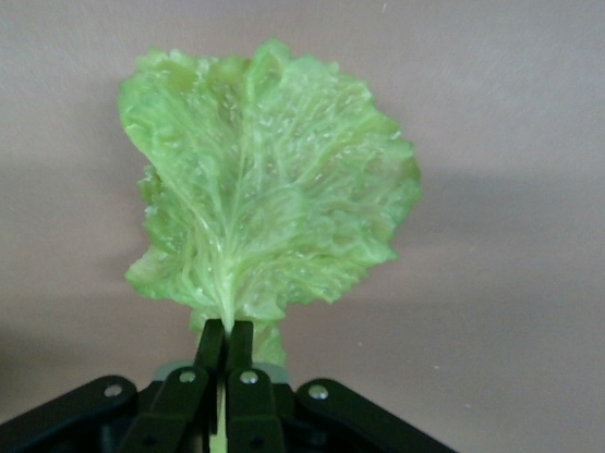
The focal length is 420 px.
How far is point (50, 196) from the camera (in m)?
0.196
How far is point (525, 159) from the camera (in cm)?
20.0
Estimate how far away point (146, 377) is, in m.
0.210
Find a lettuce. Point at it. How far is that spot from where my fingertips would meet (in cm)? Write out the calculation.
Where the fingertips would meet: pixel (231, 346), depth ~ 16.4 cm
Lettuce: pixel (279, 186), depth ~ 15.8 cm
Ahead = object depth - fingertip depth = 15.8 - 16.4 = -0.6 cm
Right of the fingertips ~ 1.9 cm
Down from the fingertips ~ -6.2 cm
Straight-line distance = sqrt(ahead**2 + right**2 + down**2) = sqrt((-0.6)**2 + 1.9**2 + (-6.2)**2) = 6.5 cm
